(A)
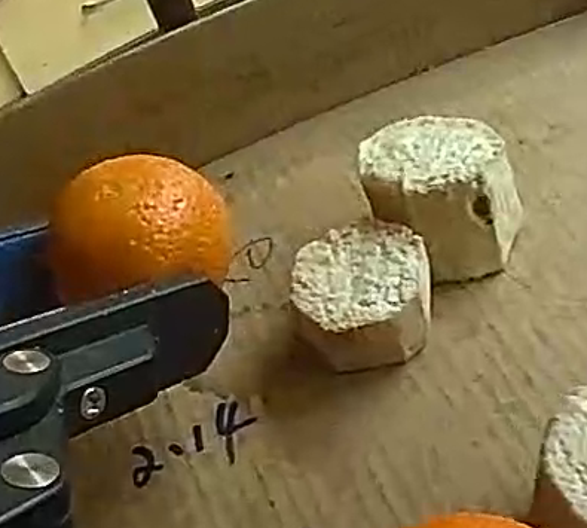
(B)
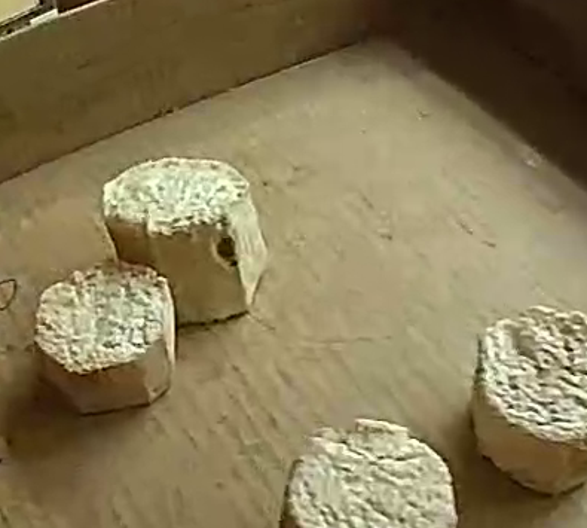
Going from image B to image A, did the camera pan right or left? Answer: Left.
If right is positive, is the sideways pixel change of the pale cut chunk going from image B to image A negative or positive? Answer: Positive.
